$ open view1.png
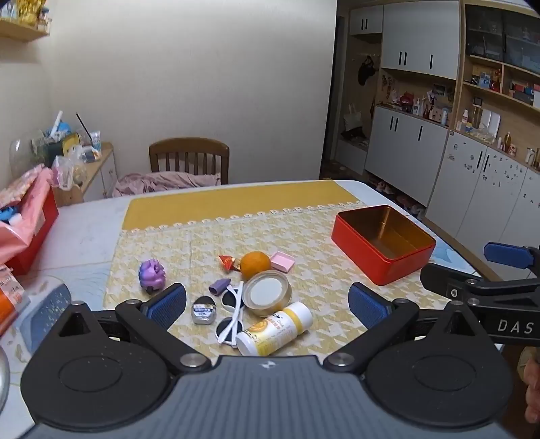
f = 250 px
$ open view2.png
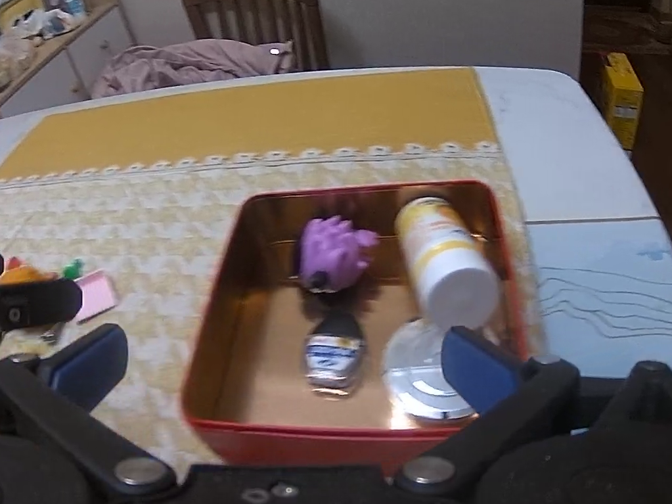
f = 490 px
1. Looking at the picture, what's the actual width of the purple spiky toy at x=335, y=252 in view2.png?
The purple spiky toy at x=335, y=252 in view2.png: about 48 millimetres.
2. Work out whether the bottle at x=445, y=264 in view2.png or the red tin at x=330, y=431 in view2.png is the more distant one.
The bottle is more distant.
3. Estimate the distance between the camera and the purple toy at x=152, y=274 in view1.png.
Approximately 377 millimetres.
